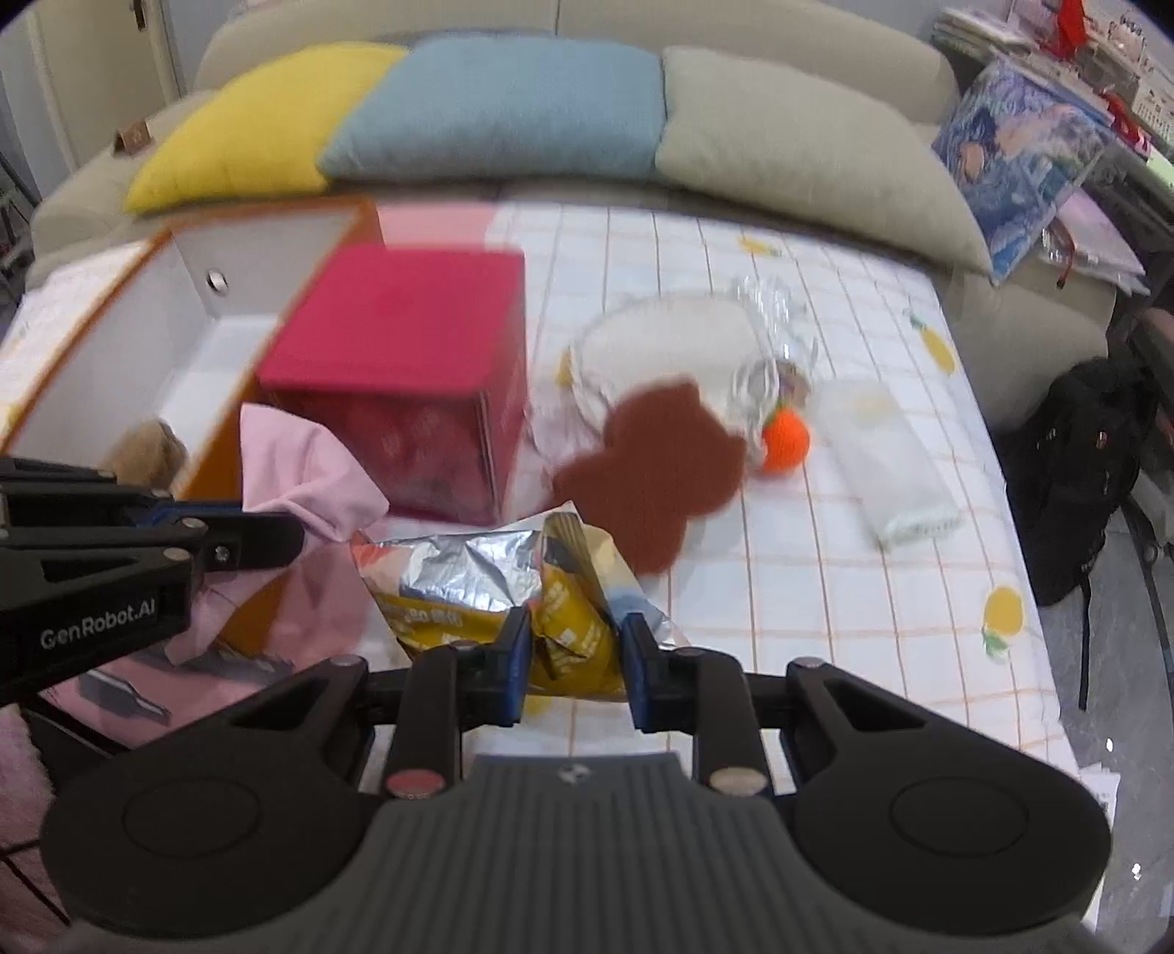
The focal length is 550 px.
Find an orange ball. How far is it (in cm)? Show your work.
Location: (789, 442)
Edges: (786, 409), (786, 472)
Size in the image = 472 - 409 = 63 px
Real size ≈ 4.0 cm
Depth = focal length * real size / size in the image = 550 * 4.0 / 63 = 34.9 cm
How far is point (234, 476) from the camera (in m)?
0.228
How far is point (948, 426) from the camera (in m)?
0.390
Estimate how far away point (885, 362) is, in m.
0.431
